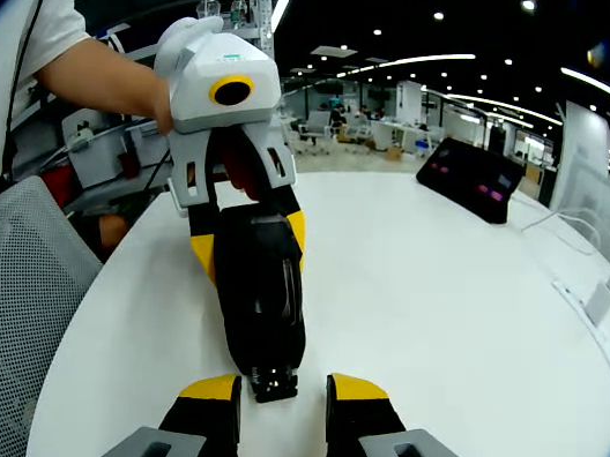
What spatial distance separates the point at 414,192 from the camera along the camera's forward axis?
464 millimetres

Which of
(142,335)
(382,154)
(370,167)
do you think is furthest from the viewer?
(382,154)

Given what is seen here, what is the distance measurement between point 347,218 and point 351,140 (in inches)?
190.85

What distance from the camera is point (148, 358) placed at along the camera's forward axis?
0.14m

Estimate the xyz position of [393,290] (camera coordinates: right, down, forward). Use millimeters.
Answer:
(83, 56, 212)

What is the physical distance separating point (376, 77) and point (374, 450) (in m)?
6.36

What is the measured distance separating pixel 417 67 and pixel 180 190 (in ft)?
20.46

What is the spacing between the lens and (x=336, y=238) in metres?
0.29

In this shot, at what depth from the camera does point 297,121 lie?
197.52 inches

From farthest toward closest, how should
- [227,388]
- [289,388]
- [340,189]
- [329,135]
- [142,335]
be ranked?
[329,135] > [340,189] > [142,335] > [289,388] > [227,388]

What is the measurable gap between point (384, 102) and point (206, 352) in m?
6.25

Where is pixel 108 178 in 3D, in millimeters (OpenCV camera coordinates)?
(-1022, -300, 966)

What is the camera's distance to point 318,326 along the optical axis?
0.18 m

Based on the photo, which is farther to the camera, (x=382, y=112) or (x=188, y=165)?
(x=382, y=112)

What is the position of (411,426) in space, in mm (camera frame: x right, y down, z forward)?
(68, 114, 99)

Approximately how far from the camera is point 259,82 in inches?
5.18

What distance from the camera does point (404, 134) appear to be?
13.727 feet

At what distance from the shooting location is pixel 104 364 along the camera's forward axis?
119 millimetres

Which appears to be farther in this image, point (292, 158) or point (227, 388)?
point (292, 158)

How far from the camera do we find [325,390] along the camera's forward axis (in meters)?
0.13

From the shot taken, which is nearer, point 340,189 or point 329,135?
point 340,189

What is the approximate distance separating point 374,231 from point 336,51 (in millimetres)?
5604

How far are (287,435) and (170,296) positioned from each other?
0.16 metres
